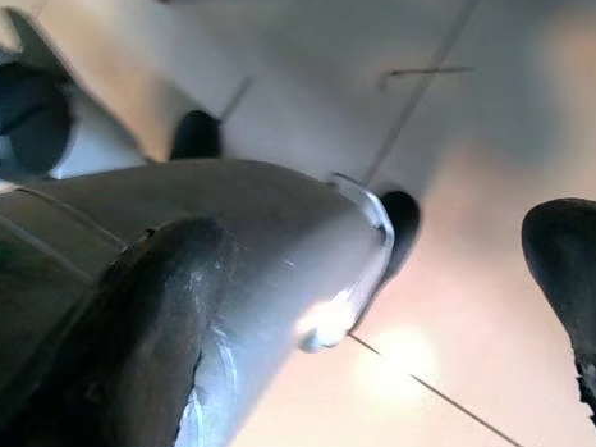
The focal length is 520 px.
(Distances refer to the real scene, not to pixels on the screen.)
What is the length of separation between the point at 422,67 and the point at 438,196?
0.17 metres

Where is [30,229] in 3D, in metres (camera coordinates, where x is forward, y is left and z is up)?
(0.137, 0.068, -0.001)

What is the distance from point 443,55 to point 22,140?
18.73 inches

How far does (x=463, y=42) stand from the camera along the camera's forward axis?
613mm

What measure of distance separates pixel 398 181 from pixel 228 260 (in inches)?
21.08

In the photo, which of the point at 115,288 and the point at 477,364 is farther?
the point at 477,364

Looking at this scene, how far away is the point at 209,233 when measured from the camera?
3.90 inches

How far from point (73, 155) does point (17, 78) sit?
0.07 m

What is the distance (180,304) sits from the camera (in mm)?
82

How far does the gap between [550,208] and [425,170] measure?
0.54m

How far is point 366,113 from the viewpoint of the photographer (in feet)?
2.11

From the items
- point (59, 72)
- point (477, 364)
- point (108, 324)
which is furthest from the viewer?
point (477, 364)

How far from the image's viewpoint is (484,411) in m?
0.59

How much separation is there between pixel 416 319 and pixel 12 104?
46.3cm

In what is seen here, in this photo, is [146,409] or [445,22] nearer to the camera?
[146,409]

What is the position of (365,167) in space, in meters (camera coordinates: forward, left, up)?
(0.636, -0.084, 0.070)

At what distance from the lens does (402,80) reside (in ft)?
2.08

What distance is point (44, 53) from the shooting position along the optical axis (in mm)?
381

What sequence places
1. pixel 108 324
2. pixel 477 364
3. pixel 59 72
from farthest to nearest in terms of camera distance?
pixel 477 364 > pixel 59 72 > pixel 108 324

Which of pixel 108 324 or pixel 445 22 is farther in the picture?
pixel 445 22

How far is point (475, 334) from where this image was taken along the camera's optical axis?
595 millimetres

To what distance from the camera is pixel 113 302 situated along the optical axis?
0.07 metres

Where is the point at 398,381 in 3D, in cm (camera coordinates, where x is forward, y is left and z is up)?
(63.8, -12.3, -19.1)
